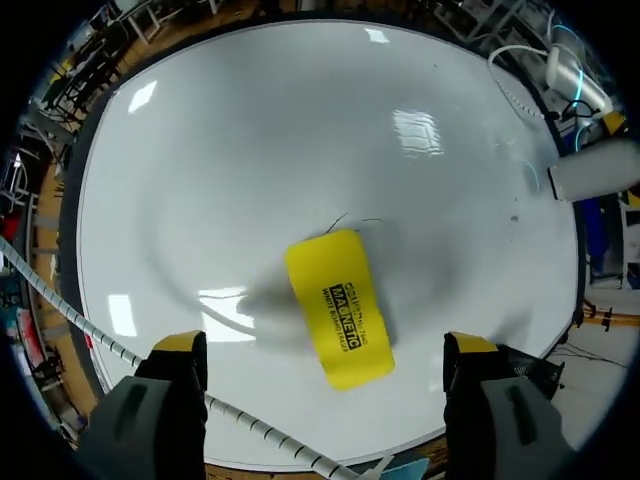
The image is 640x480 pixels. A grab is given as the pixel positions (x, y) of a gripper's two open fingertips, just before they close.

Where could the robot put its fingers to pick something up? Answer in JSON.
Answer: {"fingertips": [[293, 325], [384, 295]]}

